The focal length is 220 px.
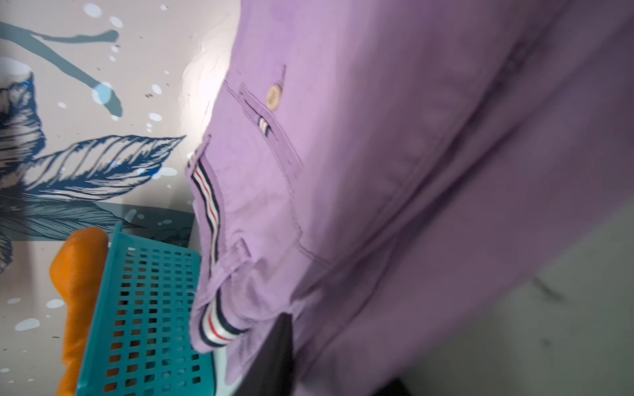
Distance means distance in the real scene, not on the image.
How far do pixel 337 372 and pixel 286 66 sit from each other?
140 mm

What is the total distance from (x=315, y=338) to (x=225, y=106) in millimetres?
203

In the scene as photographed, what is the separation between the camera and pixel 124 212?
15.57 inches

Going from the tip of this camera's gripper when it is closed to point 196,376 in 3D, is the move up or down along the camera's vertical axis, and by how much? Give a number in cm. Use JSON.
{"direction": "down", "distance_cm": 11.2}

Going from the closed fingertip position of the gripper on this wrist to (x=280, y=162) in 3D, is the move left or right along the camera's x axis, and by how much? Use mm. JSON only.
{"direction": "left", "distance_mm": 22}

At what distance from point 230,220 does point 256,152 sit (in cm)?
5.1

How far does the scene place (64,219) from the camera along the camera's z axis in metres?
0.36

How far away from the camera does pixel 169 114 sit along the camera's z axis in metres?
0.34

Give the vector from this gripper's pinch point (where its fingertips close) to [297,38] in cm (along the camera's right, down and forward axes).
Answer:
(-1.1, -13.3, 2.8)

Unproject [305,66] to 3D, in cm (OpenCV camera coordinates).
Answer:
(-0.6, -6.2, 11.4)

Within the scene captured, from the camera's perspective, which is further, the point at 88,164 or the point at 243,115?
the point at 88,164

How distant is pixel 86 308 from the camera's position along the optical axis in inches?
8.77

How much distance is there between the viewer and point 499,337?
0.06m

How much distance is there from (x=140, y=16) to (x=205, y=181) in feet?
0.72

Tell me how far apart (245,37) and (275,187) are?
14.3 centimetres

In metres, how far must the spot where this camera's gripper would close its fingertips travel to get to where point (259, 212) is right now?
0.07

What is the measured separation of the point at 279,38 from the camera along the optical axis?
14.3 cm

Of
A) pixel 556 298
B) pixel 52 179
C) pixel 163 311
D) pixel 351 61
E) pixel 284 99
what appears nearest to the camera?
pixel 556 298

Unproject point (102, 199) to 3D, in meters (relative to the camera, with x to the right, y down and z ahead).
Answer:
(-0.358, 0.004, 0.370)

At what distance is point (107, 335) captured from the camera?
192mm

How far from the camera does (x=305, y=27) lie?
0.12 meters

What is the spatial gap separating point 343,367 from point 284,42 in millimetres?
156

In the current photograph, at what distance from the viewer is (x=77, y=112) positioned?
30.0cm

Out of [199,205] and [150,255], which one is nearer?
[199,205]

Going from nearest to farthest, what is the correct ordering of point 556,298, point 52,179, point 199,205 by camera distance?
point 556,298, point 199,205, point 52,179

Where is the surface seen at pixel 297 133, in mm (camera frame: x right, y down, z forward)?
(-10, -31, 116)

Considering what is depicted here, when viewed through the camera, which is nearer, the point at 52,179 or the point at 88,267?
the point at 88,267
